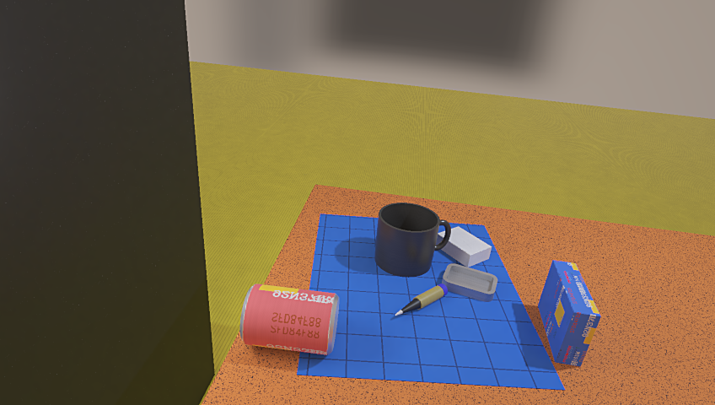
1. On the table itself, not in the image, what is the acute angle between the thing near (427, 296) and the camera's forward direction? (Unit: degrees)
about 47°
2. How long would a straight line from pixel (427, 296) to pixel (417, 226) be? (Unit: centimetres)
about 16 cm
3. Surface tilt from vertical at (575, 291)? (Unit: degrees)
about 90°
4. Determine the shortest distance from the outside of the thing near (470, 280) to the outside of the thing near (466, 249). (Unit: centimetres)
about 2 cm
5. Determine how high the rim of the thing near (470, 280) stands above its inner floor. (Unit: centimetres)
about 1 cm
